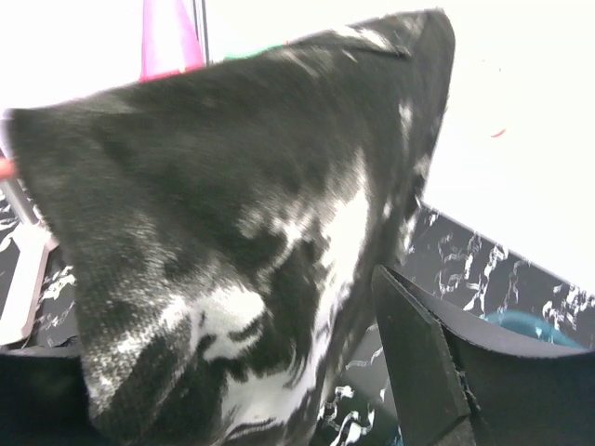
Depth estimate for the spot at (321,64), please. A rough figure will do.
0.12m, roughly.
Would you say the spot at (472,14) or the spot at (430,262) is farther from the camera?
The spot at (430,262) is farther.
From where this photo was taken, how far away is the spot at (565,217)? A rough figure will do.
0.58m or so.
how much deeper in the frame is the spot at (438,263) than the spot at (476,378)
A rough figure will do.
Looks like 0.57m.
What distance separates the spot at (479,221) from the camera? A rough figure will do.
I'd say 0.69m.
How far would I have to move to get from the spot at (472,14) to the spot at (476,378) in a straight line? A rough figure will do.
Estimated: 0.60m.
